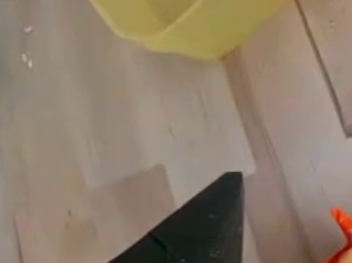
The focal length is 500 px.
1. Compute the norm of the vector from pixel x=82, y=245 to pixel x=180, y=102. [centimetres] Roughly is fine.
9
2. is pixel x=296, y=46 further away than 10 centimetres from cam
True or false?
true
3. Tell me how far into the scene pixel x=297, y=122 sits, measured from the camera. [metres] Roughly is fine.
0.22
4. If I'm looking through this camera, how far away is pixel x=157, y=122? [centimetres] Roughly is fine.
25
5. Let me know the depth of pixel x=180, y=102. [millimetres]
249
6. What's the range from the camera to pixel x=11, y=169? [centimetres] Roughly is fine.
28
